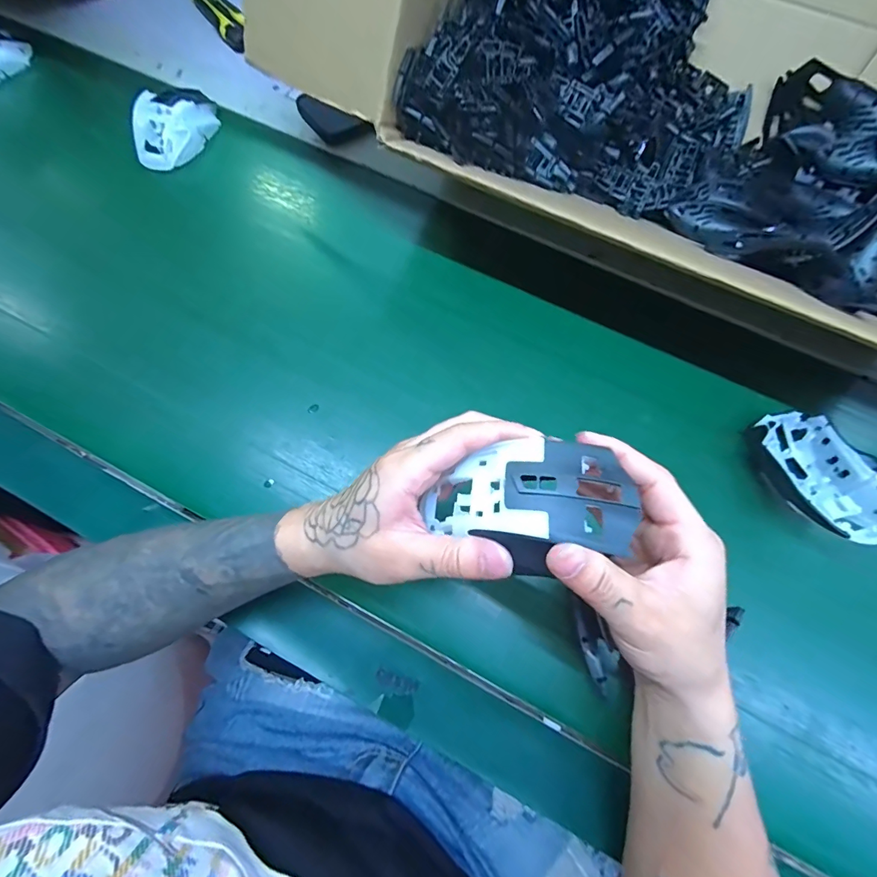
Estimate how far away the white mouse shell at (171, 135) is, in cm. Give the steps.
Edges: (131, 125), (221, 125)
True size ≈ 9.9 cm
Apparent size = 221 − 131 = 90 px
Focal length ≈ 420 px
Distance from the camera = focal length × true size / apparent size = 420 × 9.9 / 90 = 46.2 cm
